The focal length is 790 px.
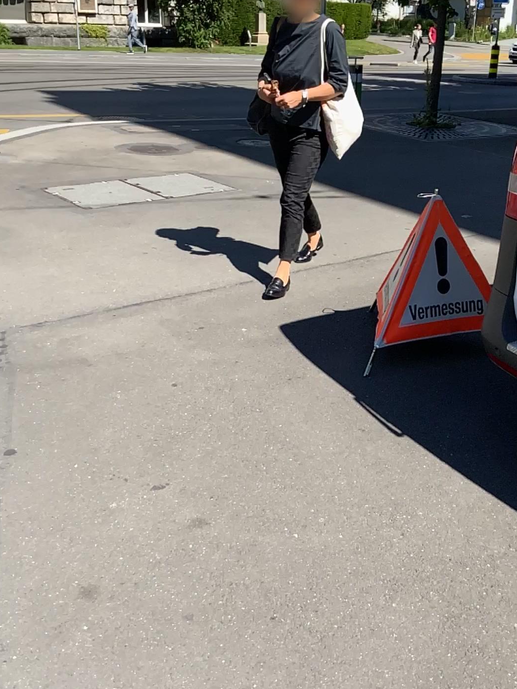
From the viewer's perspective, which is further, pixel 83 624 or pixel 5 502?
pixel 5 502

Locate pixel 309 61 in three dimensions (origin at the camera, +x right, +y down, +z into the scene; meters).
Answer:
(0.27, -1.46, 4.09)

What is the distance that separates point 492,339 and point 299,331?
3.98 feet

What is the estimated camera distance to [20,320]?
370 centimetres

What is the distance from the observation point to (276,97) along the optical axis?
412 centimetres

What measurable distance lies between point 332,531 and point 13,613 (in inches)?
34.4

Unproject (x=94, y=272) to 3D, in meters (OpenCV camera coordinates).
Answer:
(-0.89, -0.39, 4.37)

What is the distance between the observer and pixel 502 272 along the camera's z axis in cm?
260

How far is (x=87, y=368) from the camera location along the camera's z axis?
10.6 ft

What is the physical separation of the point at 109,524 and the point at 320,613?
2.24 ft

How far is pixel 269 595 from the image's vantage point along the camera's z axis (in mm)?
2012

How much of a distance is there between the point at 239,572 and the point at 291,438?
0.73m

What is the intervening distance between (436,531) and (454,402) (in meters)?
0.89

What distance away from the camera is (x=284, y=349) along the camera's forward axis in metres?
3.45

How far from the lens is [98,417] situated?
9.36ft

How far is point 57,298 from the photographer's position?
13.1 feet

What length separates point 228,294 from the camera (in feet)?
13.5

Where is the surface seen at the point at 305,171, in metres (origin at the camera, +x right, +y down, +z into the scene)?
(0.25, -0.90, 4.11)

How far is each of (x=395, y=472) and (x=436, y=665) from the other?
831 millimetres
